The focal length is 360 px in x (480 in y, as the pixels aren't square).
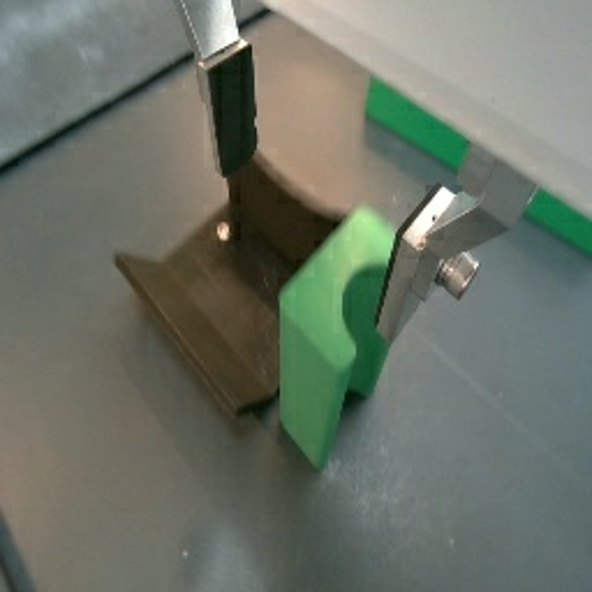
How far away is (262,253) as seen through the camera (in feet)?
0.921

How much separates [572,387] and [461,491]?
0.339ft

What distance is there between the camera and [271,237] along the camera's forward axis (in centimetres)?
28.0

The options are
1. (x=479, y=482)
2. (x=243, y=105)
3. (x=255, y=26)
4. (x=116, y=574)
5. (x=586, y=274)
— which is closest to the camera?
(x=243, y=105)

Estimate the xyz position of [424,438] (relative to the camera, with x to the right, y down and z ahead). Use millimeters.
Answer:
(86, 68, 228)

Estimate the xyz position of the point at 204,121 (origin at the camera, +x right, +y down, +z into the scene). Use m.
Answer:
(-0.085, -0.132, 0.361)

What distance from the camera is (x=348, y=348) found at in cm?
14.0

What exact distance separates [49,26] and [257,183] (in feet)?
0.838

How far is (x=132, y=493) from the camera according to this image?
21.1 centimetres

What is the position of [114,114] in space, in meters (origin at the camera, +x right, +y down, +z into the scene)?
(-0.178, -0.139, 0.365)

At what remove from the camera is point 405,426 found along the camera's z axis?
231 mm

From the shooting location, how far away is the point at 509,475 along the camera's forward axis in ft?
0.715

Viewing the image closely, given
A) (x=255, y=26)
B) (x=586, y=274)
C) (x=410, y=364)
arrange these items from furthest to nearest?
(x=255, y=26)
(x=586, y=274)
(x=410, y=364)

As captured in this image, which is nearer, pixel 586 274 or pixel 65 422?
pixel 65 422

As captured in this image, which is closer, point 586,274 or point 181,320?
point 181,320

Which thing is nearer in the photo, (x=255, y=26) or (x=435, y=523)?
(x=435, y=523)

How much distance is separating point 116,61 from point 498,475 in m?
0.429

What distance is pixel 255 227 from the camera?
0.952ft

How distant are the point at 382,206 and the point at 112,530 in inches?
10.46

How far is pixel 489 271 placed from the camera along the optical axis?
28.5 centimetres

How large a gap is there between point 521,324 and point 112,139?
0.377 metres

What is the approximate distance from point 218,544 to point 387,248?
0.152 m

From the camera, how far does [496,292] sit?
277mm
